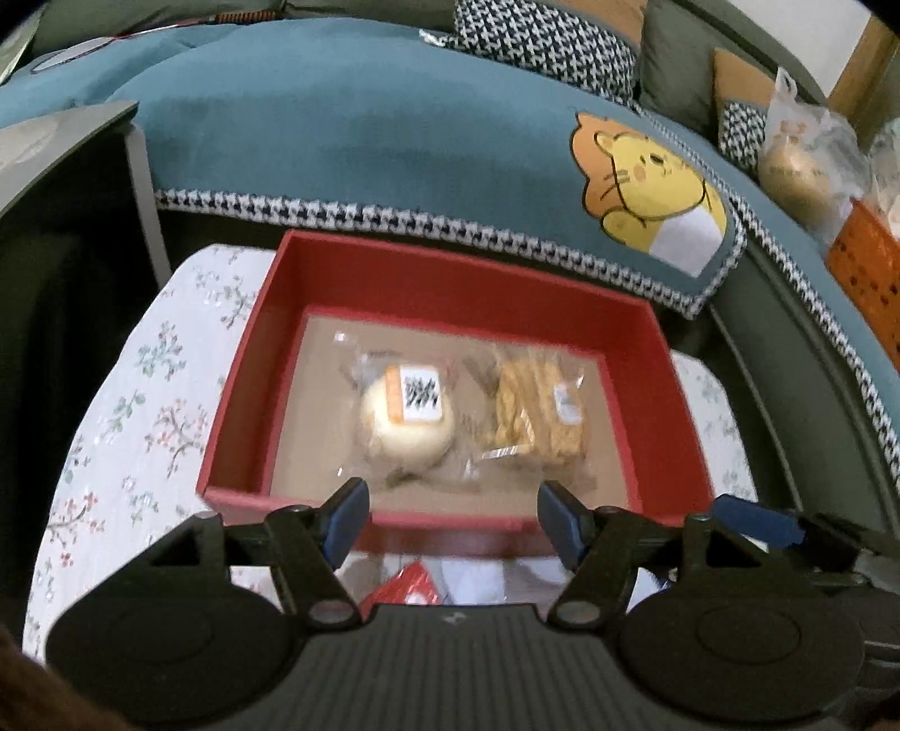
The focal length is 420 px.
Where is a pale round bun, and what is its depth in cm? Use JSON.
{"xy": [417, 445], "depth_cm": 22.9}
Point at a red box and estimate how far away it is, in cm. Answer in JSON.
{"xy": [360, 278], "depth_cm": 29.0}
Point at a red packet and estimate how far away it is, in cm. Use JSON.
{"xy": [410, 587], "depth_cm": 19.6}
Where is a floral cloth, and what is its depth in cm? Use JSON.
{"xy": [135, 455], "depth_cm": 21.4}
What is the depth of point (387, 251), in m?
0.27
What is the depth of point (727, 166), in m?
0.56
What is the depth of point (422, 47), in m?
0.46
